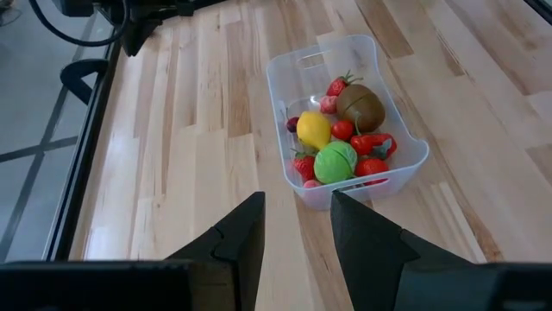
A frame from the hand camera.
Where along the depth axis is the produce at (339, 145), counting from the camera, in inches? It's 12.2 inches away.
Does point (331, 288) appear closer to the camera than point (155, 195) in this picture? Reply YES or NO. YES
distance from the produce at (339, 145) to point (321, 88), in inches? I'd say 5.7 inches.
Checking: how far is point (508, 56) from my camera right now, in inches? 14.8 inches, roughly.
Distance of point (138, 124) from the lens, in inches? Depth: 18.4 inches.
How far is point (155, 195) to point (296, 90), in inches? About 10.1 inches, straight-line.
